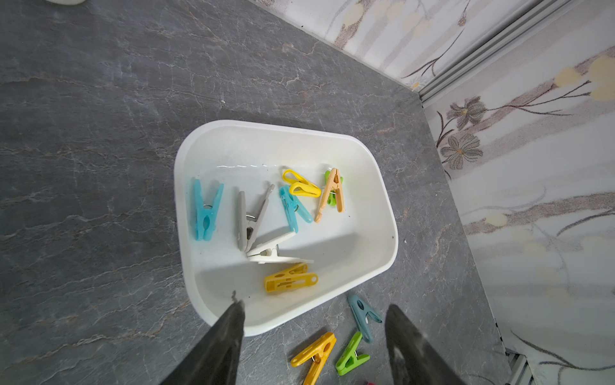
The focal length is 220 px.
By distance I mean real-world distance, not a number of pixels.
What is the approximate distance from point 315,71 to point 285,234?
293mm

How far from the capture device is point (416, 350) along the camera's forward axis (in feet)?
0.213

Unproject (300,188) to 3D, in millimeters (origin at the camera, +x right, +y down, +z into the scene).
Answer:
(-14, -3, 263)

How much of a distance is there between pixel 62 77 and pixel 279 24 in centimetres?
30.8

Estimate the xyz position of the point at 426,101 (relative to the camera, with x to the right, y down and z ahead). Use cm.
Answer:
(38.1, -27.6, 71.6)

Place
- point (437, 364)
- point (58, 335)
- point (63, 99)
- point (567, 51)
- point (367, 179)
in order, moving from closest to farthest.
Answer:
point (437, 364), point (58, 335), point (63, 99), point (367, 179), point (567, 51)

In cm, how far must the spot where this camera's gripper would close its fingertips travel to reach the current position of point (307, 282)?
14.0

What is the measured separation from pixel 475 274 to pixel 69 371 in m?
0.680

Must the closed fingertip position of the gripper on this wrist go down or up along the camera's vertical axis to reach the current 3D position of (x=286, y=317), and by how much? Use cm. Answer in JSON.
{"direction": "down", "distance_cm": 4.2}

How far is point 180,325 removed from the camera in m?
0.180

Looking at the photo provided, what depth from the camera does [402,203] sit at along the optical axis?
43.0 cm

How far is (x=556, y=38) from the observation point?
49.2 cm

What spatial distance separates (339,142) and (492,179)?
55.0cm

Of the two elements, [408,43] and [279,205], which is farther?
[408,43]

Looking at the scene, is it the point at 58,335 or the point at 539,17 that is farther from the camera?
the point at 539,17

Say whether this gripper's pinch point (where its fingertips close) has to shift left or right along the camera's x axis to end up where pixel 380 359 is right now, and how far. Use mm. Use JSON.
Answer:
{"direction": "right", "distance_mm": 90}

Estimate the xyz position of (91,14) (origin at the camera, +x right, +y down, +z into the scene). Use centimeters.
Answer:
(-21.6, -16.0, 20.9)

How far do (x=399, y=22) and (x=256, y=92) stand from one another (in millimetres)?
403

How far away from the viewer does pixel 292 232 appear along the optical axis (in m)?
0.251

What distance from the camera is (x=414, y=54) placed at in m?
0.576

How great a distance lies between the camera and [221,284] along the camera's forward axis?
0.667ft

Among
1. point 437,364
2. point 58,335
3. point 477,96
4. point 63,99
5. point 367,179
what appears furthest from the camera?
point 477,96

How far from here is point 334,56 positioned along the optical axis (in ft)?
1.467

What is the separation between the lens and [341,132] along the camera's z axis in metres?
0.384

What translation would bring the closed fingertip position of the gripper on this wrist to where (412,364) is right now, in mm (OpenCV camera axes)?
(30, -2, -32)

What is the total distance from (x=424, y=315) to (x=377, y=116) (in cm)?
37.0
